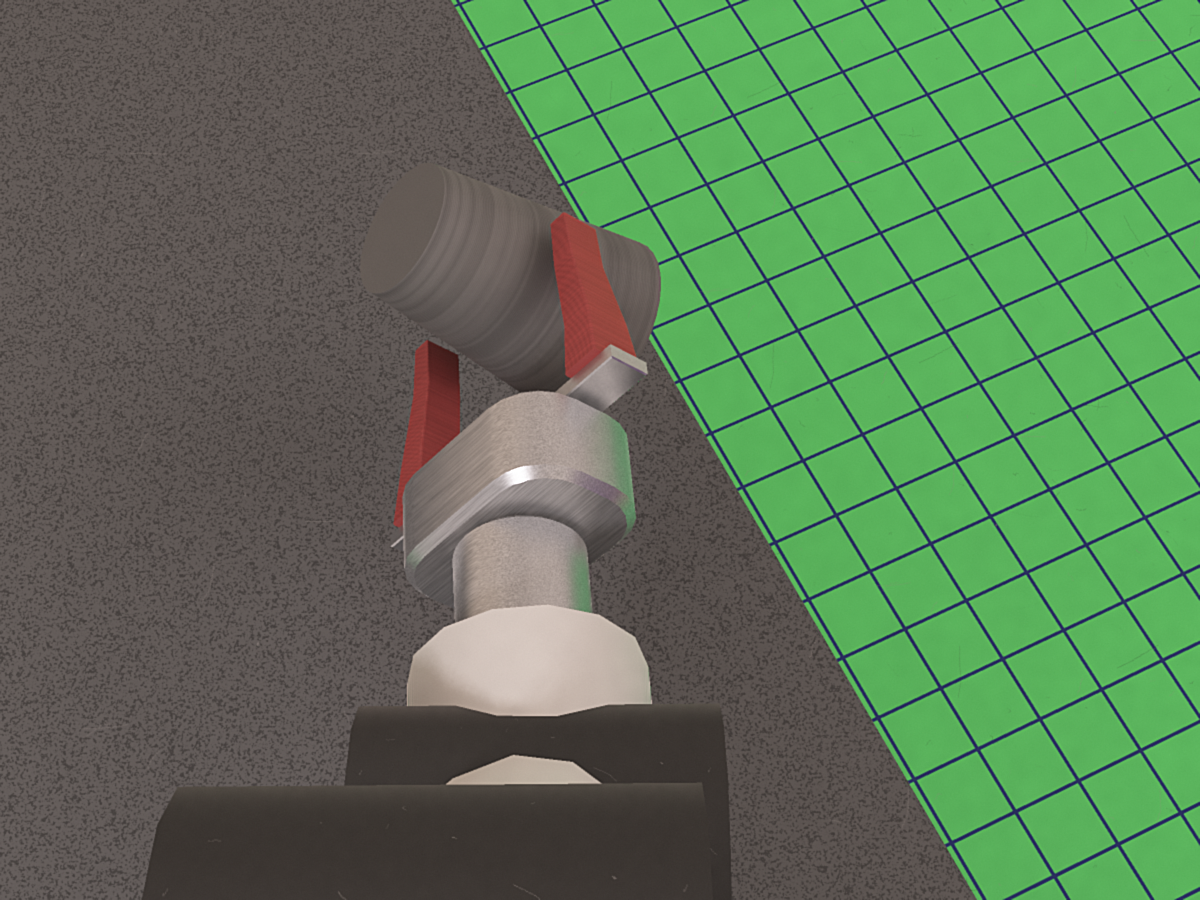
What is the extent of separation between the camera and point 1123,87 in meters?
1.821

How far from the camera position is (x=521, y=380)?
811 mm

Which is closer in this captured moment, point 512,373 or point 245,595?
point 512,373

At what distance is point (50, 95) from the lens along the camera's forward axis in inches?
39.59

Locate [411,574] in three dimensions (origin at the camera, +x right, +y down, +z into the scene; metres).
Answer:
(-0.062, 0.041, 0.740)

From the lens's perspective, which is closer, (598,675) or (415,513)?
(598,675)

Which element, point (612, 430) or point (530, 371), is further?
point (530, 371)

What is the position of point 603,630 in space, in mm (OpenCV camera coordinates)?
(1, 55, 676)

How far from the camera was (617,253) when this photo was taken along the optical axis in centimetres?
80.9

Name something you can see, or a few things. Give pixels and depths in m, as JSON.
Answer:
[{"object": "cup", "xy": [492, 274], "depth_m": 0.779}]

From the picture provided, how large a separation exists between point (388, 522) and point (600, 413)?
0.194m

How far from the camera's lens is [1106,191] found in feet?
5.814

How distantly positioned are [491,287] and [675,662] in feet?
0.596

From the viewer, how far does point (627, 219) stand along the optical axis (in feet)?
5.771

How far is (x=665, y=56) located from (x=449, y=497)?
116.4 cm

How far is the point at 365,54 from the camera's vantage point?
1017 millimetres

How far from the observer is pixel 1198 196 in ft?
5.807

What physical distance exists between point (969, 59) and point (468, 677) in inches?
50.47
